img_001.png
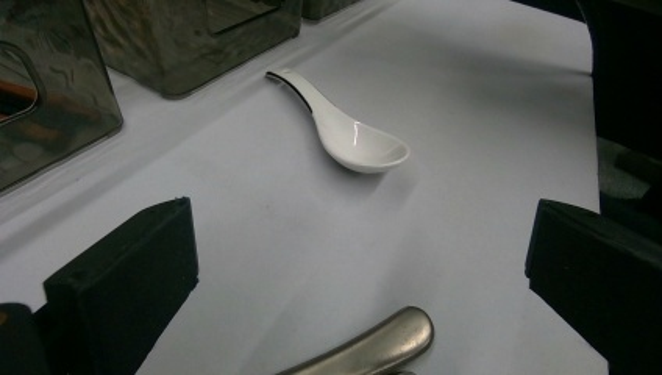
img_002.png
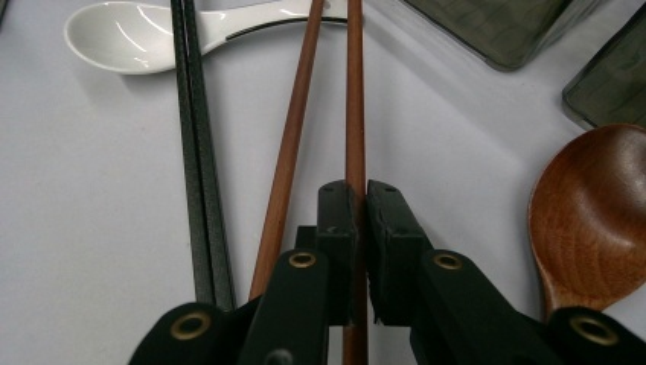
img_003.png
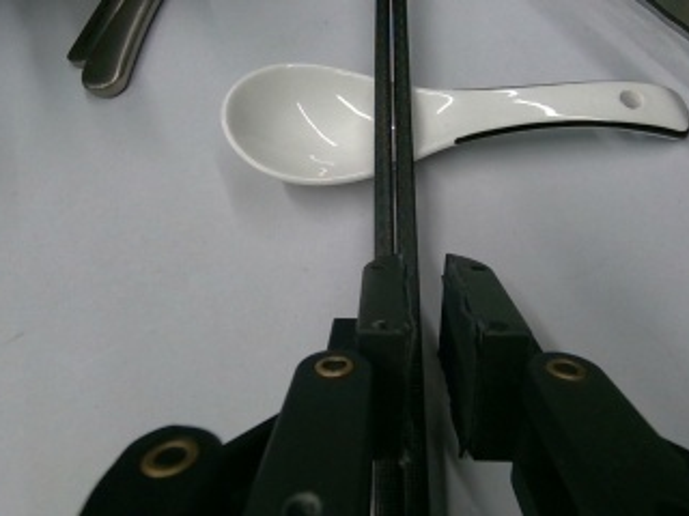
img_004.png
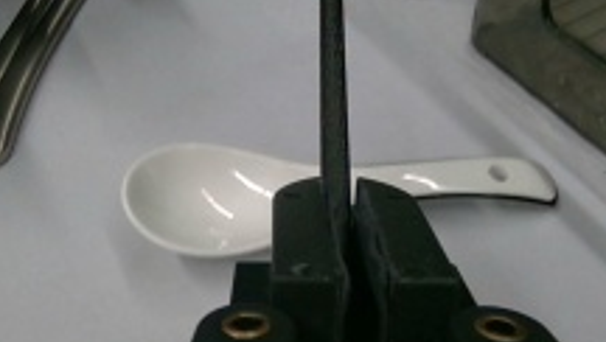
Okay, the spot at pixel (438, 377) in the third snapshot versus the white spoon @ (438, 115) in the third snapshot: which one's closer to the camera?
The spot at pixel (438, 377) in the third snapshot.
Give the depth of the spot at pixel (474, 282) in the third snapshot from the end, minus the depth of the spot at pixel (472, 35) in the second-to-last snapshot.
-0.104 m.
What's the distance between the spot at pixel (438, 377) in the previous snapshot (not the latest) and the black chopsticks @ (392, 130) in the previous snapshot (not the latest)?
0.072 m.
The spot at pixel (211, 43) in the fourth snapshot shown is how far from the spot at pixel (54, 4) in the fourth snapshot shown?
0.081 m.
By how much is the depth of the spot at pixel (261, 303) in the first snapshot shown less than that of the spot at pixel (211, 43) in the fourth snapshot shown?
0.120 m.
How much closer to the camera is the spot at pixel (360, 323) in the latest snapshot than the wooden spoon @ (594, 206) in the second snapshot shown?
0.033 m.
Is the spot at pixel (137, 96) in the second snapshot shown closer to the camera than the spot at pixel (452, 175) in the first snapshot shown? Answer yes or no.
Yes.
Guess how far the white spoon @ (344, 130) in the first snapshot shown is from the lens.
0.209 m.
